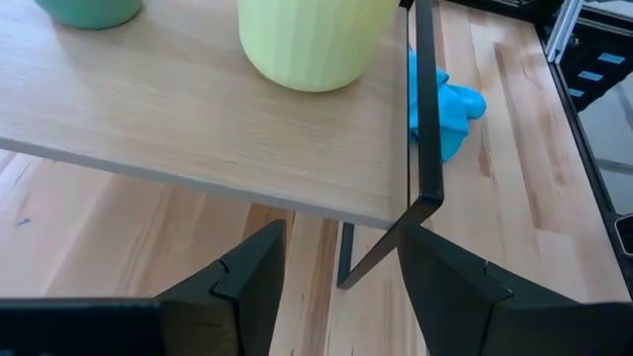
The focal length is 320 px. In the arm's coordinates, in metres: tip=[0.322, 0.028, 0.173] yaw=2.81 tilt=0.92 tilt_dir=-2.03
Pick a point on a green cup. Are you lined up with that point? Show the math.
Green cup: at (84, 14)
Where the gripper would land, going straight down: (296, 322)
Gap right in the picture ≈ -0.142 m
Gap up in the picture ≈ 0.136 m
Picture right, in the arm's axes = (cos(yaw), sin(yaw)) = (cos(2.81), sin(2.81)) = (-0.946, 0.326)
Picture up, in the arm's axes = (-sin(yaw), cos(yaw)) = (-0.326, -0.946)
Move = gap right * picture right + gap up * picture up = -0.142 * (-0.946, 0.326) + 0.136 * (-0.326, -0.946) = (0.090, -0.175) m
Target = tip + move = (0.322, 0.028) + (0.090, -0.175) = (0.412, -0.147) m
Distance to move = sqrt(0.090^2 + (-0.175)^2) = 0.197 m
Lined up (within 0.02 m)? 0.197 >= 0.02, so no
